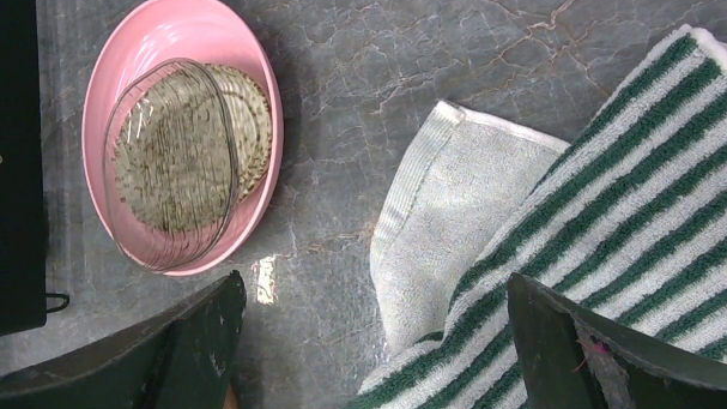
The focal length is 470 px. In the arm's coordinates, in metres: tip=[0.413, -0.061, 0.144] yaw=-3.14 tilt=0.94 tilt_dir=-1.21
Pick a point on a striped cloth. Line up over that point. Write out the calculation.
Striped cloth: pixel (642, 224)
Going straight down, the gripper lands at: (468, 259)
Error right in the image ≈ 0.082 m
Error up in the image ≈ 0.019 m
Image right, in the arm's axes = (cos(yaw), sin(yaw)) = (cos(-3.14), sin(-3.14)) = (-1.000, -0.002)
Image up, in the arm's axes = (-sin(yaw), cos(yaw)) = (0.002, -1.000)
Move = error right × image right + error up × image up = 0.082 × (-1.000, -0.002) + 0.019 × (0.002, -1.000) = (-0.082, -0.019) m
New position = tip + move = (0.413, -0.061) + (-0.082, -0.019) = (0.331, -0.080) m
Length of the move = √((-0.082)² + (-0.019)²) = 0.084 m
Lined up before moving (within 0.02 m)? 0.084 ≥ 0.02, so no
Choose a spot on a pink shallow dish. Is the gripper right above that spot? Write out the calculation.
Pink shallow dish: pixel (180, 24)
Going straight down, the gripper lands at: (468, 259)
Error right in the image ≈ -0.214 m
Error up in the image ≈ 0.164 m
Image right, in the arm's axes = (cos(yaw), sin(yaw)) = (cos(-3.14), sin(-3.14)) = (-1.000, -0.002)
Image up, in the arm's axes = (-sin(yaw), cos(yaw)) = (0.002, -1.000)
Move = error right × image right + error up × image up = -0.214 × (-1.000, -0.002) + 0.164 × (0.002, -1.000) = (0.214, -0.164) m
New position = tip + move = (0.413, -0.061) + (0.214, -0.164) = (0.627, -0.225) m
Length of the move = √(0.214² + (-0.164)²) = 0.270 m
Lined up (within 0.02 m)? 0.270 ≥ 0.02, so no
